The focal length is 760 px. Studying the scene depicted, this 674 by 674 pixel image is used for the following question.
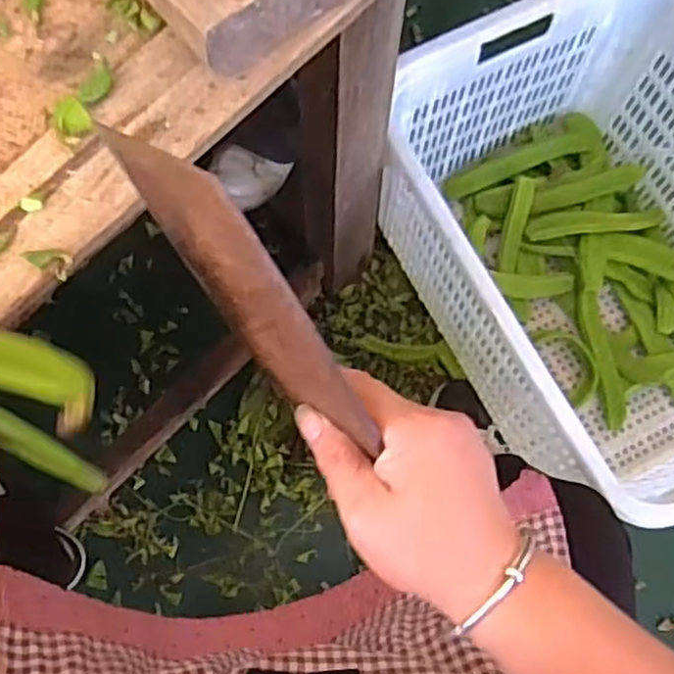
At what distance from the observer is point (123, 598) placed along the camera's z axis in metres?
1.001

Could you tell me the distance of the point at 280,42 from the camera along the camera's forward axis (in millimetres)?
482

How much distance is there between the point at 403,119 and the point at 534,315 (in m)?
0.363

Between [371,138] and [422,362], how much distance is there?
0.386 metres

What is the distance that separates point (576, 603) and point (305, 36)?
1.179ft

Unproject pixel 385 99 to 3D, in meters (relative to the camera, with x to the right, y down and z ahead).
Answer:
(0.047, -0.235, 0.820)

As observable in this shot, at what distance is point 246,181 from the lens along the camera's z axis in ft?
3.604

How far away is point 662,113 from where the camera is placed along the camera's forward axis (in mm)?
1117

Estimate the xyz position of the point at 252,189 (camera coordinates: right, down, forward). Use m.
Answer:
(-0.123, -0.200, 1.107)

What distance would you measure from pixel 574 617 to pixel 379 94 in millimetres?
599

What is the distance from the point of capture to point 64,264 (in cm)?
42.9

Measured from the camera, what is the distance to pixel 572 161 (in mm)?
1203

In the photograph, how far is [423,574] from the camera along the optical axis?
0.315 metres

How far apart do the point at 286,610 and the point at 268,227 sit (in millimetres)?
682

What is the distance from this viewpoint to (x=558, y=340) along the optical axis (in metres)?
1.152

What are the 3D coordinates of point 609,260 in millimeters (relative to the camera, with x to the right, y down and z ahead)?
(394, -103, 1150)

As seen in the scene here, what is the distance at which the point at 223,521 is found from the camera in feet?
3.449
